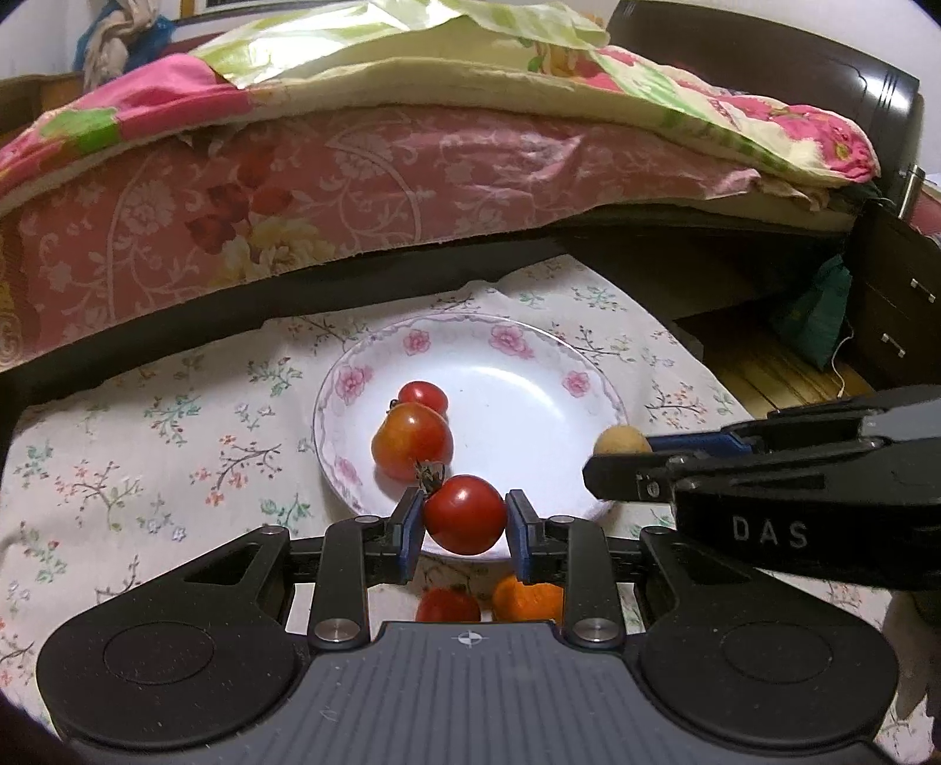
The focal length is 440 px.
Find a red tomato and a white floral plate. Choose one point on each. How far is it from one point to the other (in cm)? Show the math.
Red tomato: pixel (465, 516), depth: about 13.5 cm
White floral plate: pixel (530, 405), depth: about 29.3 cm
Offset in the image plane: about 5.3 cm
Depth offset = 29.3 - 13.5 = 15.8 cm
Distance = sqrt(offset in the image plane^2 + depth offset^2) = sqrt(5.3^2 + 15.8^2) = 16.7 cm
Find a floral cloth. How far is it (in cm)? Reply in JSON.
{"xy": [132, 476], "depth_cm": 21.7}
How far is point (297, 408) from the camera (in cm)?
27.5
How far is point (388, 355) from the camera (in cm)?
29.3
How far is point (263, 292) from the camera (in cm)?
30.6
